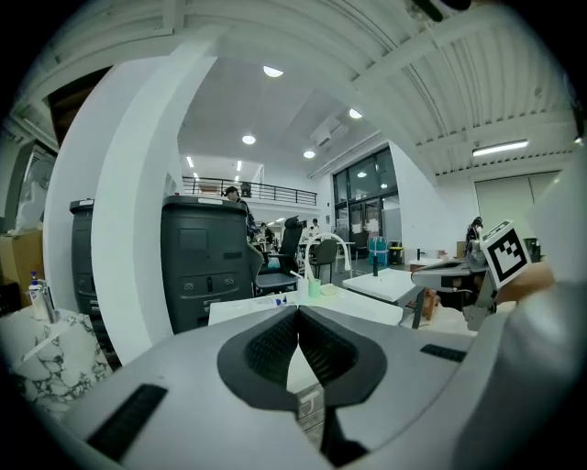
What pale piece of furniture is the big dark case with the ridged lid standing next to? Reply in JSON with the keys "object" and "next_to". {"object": "big dark case", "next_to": "white table"}
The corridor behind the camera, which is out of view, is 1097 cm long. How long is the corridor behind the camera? The corridor behind the camera is 1097 cm long.
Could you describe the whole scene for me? This is a bright, high-ceilinged indoor workspace with white walls, desks, office chairs and a few people in the background. A railing runs along an upper level, and tall dark-framed windows stand towards the right. In the foreground, the dark jaws of a gripper point towards a white table.
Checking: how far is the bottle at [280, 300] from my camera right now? approximately 0.66 metres
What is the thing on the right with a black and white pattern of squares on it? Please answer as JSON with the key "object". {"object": "square fiducial marker"}
